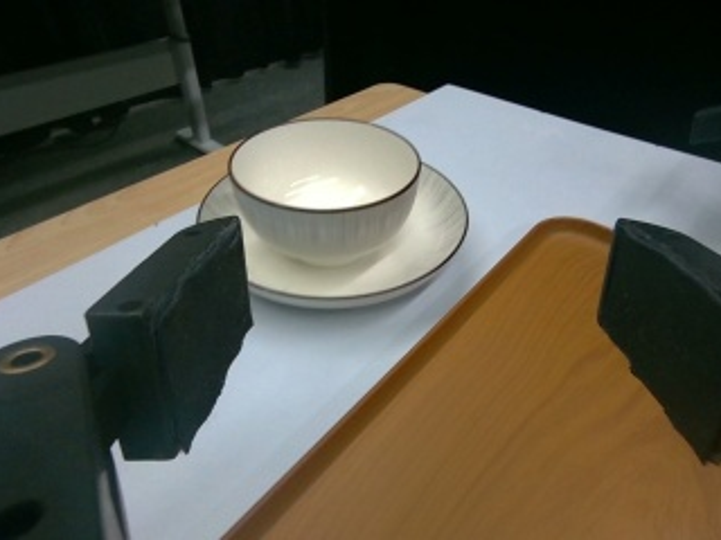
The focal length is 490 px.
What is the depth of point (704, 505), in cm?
21.5
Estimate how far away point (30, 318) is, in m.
0.290
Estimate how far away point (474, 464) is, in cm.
22.7
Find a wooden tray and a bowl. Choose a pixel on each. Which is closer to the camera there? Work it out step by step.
Wooden tray: pixel (510, 442), depth ≈ 23.6 cm
Bowl: pixel (323, 172), depth ≈ 35.3 cm
Depths: 23.6 < 35.3
Closer: wooden tray
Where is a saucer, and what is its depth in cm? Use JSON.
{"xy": [393, 271], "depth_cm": 32.3}
